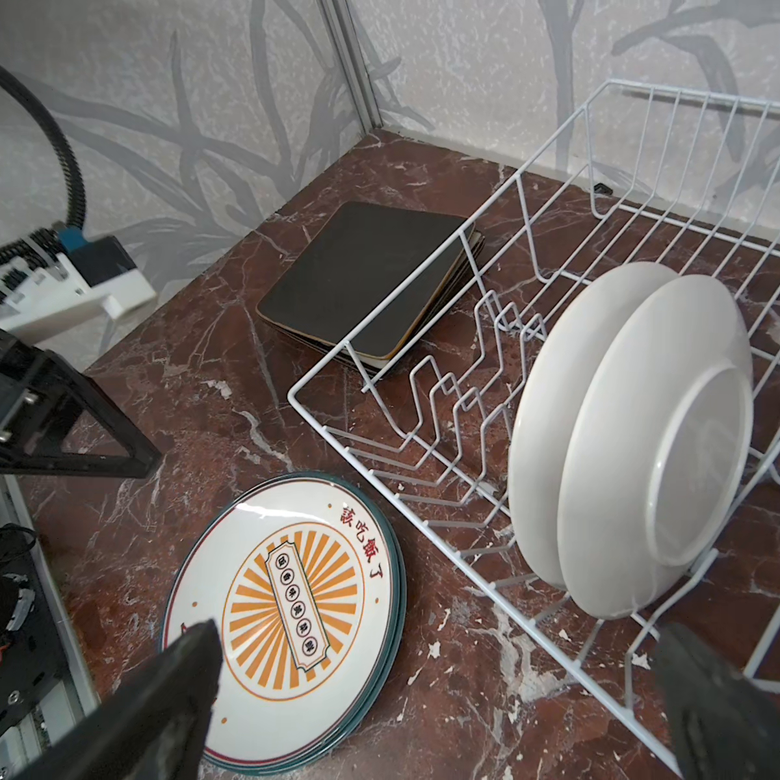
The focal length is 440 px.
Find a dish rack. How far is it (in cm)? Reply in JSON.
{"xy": [735, 188], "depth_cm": 46.9}
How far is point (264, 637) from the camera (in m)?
0.352
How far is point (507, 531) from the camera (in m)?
0.361
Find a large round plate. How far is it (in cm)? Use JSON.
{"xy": [293, 570], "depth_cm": 37.7}
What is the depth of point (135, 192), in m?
0.619
